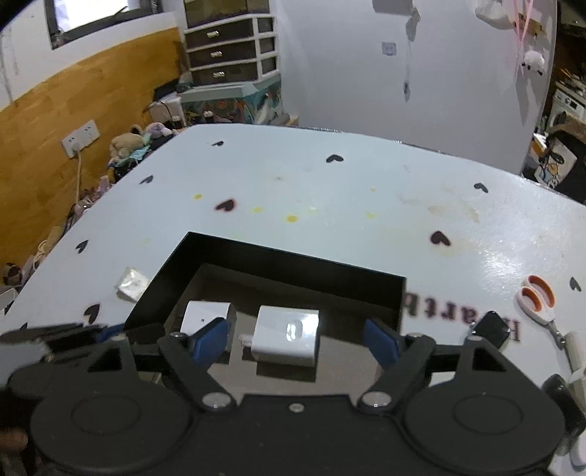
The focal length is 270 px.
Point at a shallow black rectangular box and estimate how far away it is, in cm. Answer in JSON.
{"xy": [293, 266], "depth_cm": 22.6}
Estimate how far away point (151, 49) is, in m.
0.867
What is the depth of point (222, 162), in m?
0.464
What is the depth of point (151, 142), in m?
0.903
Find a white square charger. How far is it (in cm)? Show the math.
Position in the image: (286, 338)
Opposite edges: (253, 333), (316, 338)
Span in pixels = √((316 - 253)² + (338 - 333)²) = 63 px
True span ≈ 5.1 cm
Depth = focal length × true span / span in pixels = 270 × 5.1 / 63 = 21.9 cm
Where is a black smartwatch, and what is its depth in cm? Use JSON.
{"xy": [490, 330], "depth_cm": 20.9}
